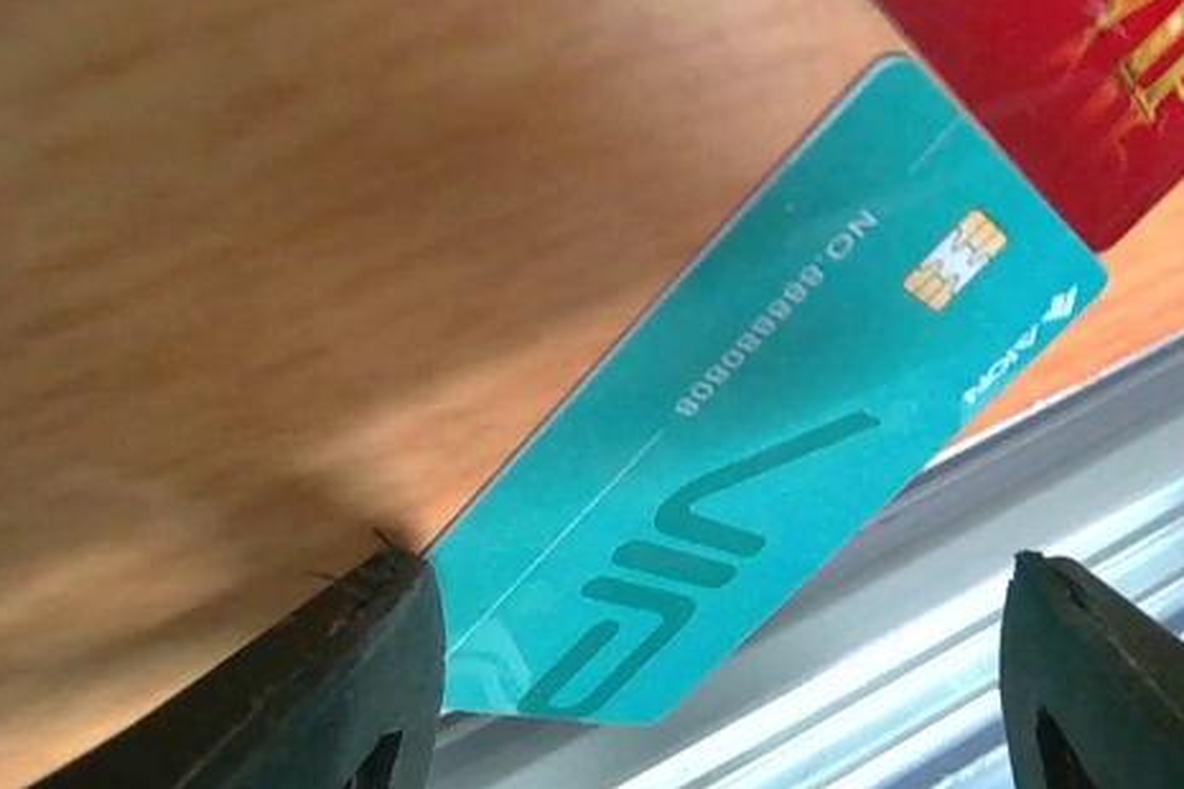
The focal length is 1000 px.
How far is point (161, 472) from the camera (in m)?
0.076
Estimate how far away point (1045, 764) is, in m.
0.086
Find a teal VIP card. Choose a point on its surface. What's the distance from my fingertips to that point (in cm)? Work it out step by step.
Where the fingertips would meet: pixel (719, 607), depth ≈ 9.5 cm
Teal VIP card: pixel (892, 276), depth ≈ 10.2 cm
Ahead = object depth − fingertip depth = 10.2 − 9.5 = 0.7 cm
Right of the fingertips ≈ 1.8 cm
Down from the fingertips ≈ -3.2 cm
Distance = √(ahead² + right² + down²) = √(0.7² + 1.8² + (-3.2)²) = 3.7 cm
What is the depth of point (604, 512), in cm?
10.4
